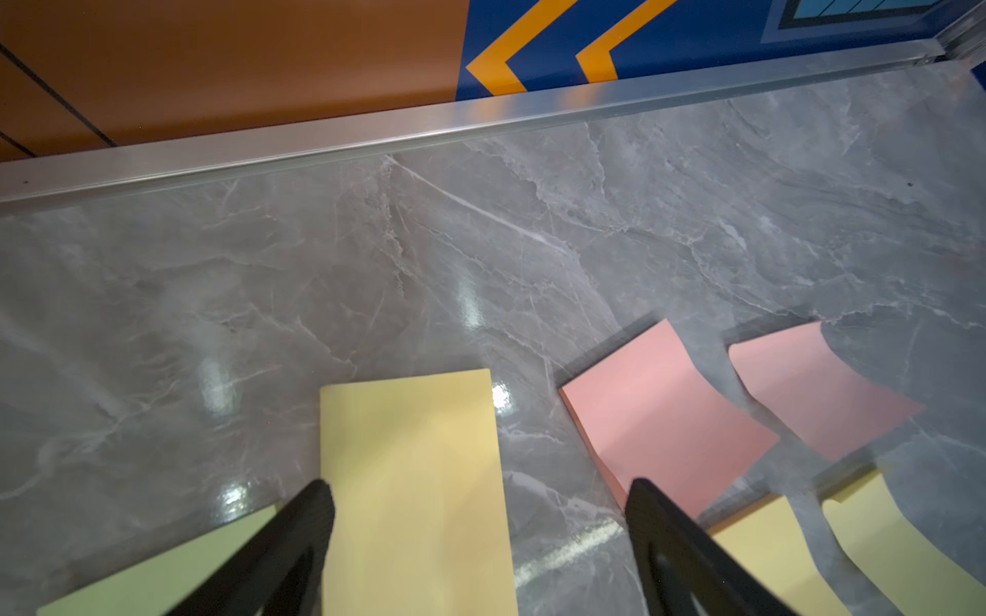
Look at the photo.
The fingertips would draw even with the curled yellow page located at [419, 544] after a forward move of 22 mm.
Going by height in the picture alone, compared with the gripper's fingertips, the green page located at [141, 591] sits lower.
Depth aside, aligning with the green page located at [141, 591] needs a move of 124 mm left and 56 mm down.
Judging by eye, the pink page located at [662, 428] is 178 mm from the camera.
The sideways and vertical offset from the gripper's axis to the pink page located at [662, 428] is 93 mm right and 47 mm down.
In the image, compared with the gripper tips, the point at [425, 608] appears lower.
